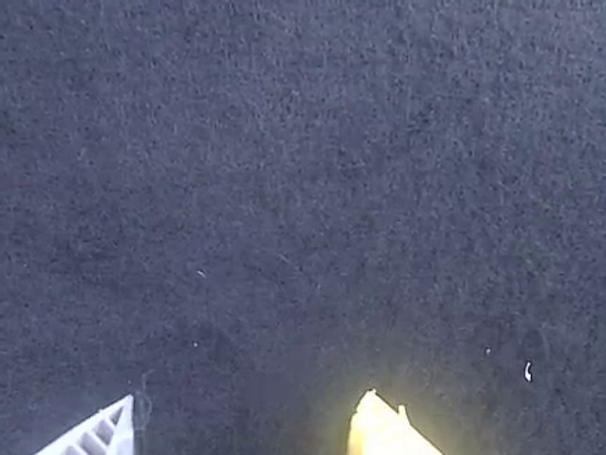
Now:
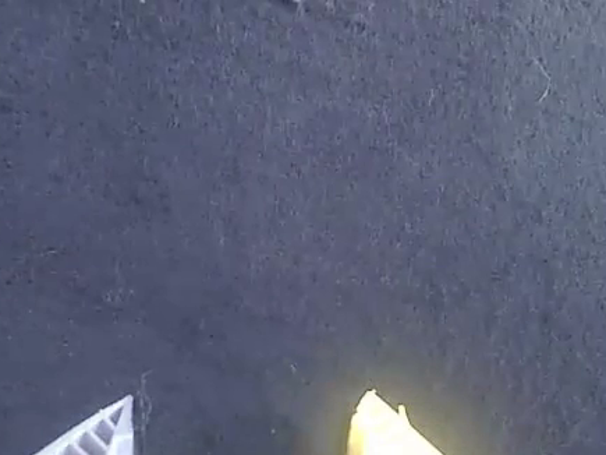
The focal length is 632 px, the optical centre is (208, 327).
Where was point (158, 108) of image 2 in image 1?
out of view
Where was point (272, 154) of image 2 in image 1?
[119, 46]
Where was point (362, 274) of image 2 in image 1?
[257, 157]
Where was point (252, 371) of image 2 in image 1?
[157, 286]
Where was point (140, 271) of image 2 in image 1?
[0, 204]
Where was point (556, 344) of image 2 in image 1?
[502, 189]
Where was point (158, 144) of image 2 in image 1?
out of view
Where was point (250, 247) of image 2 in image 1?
[119, 153]
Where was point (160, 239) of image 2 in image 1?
[14, 164]
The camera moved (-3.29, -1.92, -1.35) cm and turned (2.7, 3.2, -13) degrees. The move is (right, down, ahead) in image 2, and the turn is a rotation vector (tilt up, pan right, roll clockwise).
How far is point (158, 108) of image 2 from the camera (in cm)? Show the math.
Same point in image 1: out of view, so can't triangulate
Depth by eye ≈ 16.0 cm
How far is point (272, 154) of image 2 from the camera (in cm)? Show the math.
Same point in image 1: (119, 46)
Lens distortion: small
Corrected for the turn = (119, 46) rotated by (-2.7, -3.2, 13) degrees = (147, 63)
Disparity in x = 147 − 272 = -125 px
Pixels from centre = 147 − 208 = -61 px
Depth = (focal length × move right − pixels from centre × move ahead) / disparity = (632 × (-3.29) − (-61) × (-1.35)) / (-125) = (-2079.28 − 82.35) / (-125) = -2161.63 / (-125) = 17.3 cm
